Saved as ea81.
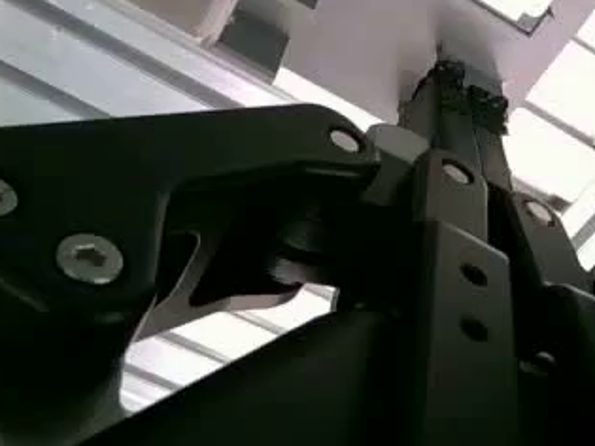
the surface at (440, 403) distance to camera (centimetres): 7.1
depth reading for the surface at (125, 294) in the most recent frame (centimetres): 7.5
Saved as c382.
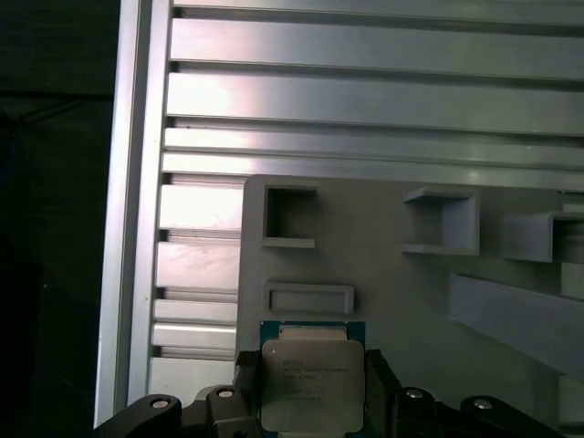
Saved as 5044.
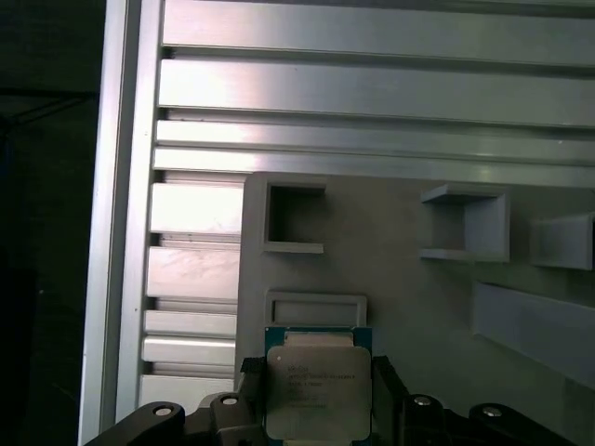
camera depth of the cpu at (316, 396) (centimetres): 14.7
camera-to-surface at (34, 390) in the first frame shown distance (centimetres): 7.4
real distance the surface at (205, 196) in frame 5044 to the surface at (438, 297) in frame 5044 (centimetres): 15.5
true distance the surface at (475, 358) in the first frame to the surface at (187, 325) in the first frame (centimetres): 39.6
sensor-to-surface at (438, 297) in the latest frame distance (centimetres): 22.2
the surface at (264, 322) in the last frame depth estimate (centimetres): 21.6
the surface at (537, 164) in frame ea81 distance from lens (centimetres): 36.7
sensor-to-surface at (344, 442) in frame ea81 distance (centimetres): 7.3
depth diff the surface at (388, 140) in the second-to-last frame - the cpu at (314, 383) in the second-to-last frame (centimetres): 10.8
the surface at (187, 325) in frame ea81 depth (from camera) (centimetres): 46.3
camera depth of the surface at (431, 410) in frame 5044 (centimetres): 10.8
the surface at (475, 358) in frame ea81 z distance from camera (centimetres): 7.9
